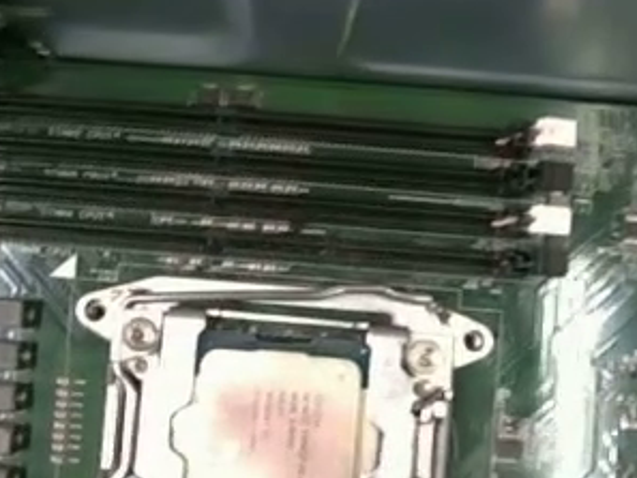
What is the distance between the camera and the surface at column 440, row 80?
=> Estimated at 21.9 cm.
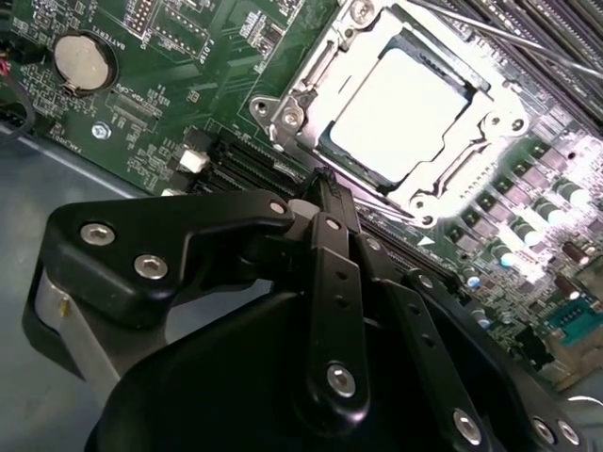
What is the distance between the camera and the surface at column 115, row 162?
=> Estimated at 16.9 cm.
